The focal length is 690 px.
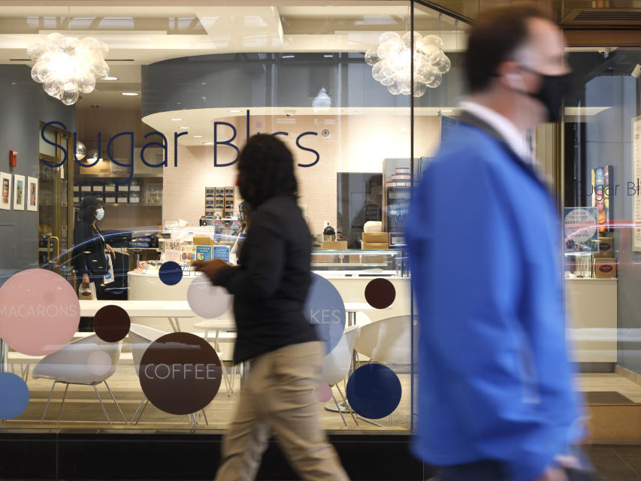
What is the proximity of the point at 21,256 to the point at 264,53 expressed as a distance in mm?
1592

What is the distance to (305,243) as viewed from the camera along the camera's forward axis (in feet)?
7.08

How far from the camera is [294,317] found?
2.11 m

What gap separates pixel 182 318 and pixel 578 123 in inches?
95.9

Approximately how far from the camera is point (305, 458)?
6.86 ft

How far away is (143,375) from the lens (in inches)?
136

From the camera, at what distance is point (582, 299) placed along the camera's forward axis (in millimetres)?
3910

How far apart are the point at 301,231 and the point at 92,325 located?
1.76 metres

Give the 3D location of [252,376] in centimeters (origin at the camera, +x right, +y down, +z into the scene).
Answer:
(-21, 42, 211)

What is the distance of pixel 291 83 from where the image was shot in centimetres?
344

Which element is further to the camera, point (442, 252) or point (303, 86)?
point (303, 86)

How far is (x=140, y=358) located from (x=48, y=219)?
83 centimetres

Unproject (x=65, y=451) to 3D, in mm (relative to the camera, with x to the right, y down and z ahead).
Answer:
(-1254, 1038, 3405)

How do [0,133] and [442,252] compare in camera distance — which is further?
[0,133]

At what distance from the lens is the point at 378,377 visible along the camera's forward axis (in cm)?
342

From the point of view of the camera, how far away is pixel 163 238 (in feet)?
11.2

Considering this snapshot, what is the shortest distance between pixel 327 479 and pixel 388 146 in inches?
69.6

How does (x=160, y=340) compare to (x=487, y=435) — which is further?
(x=160, y=340)

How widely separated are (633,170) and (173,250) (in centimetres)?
257

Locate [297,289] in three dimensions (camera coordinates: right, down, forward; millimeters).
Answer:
(-70, 153, 2137)

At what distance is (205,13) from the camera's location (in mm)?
3521
